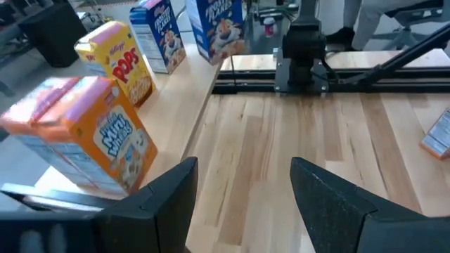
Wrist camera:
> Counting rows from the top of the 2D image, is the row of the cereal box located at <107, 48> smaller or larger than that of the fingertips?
smaller
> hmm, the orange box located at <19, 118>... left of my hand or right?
left
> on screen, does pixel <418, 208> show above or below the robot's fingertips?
below
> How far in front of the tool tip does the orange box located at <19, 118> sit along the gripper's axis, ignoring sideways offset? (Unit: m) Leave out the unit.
0.100
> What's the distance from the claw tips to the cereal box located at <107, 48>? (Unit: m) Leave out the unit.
0.296
